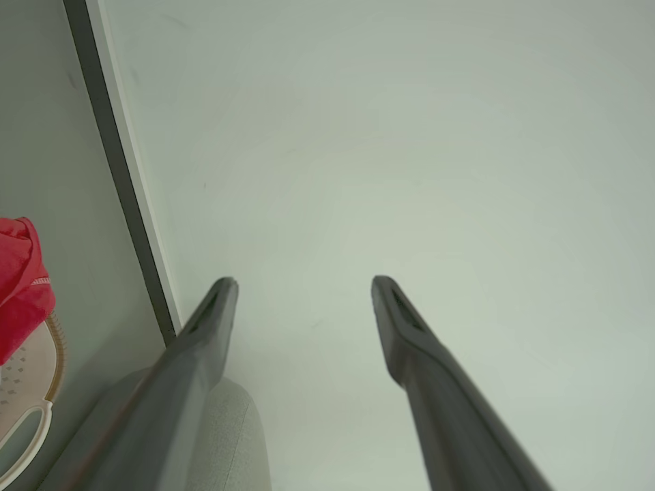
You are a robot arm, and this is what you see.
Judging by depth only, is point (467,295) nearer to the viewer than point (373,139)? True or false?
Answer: False
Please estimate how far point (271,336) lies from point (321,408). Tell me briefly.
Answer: The distance of point (271,336) from point (321,408) is about 32.8 cm.
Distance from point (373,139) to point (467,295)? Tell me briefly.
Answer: In the real scene, point (467,295) and point (373,139) are separated by 41.1 cm, point to point.
